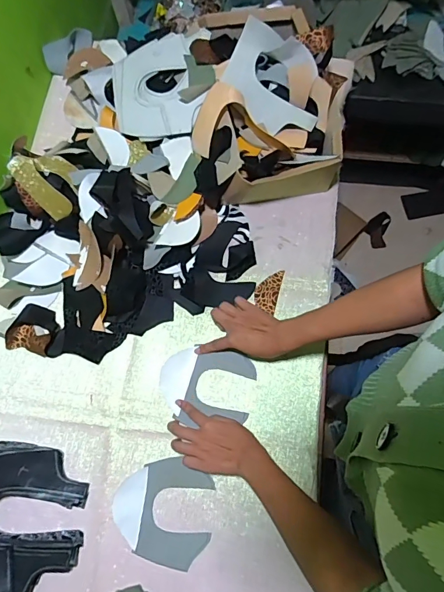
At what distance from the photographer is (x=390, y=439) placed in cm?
29.9

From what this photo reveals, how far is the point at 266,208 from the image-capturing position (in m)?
0.747

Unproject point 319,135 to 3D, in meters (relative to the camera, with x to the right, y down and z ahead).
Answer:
(0.176, -0.292, 0.726)

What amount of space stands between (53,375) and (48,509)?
20.3 centimetres

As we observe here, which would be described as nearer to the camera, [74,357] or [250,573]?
[250,573]

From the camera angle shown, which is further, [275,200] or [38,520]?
[275,200]

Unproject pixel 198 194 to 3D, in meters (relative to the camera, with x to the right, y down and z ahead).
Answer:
(-0.041, -0.177, 0.694)

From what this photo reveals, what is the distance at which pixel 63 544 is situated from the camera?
0.590 m

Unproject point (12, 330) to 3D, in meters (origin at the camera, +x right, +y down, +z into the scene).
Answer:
(-0.360, 0.059, 0.687)

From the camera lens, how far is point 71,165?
0.698m

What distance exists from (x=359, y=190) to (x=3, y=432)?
1.454 m

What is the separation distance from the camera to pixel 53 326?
688 millimetres

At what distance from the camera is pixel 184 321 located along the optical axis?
0.688m

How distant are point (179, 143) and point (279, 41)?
25.5 cm

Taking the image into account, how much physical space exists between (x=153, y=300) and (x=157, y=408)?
0.600 feet

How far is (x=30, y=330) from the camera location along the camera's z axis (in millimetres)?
686

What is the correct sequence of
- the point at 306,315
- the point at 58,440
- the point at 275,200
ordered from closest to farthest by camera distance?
the point at 306,315
the point at 58,440
the point at 275,200

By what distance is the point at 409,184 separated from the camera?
160.5cm

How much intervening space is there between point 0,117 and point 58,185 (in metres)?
0.177

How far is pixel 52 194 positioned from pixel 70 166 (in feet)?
0.192

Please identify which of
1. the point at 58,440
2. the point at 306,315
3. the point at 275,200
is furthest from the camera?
the point at 275,200

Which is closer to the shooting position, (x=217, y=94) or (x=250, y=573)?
(x=250, y=573)

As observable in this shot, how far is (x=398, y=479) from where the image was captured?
268 millimetres
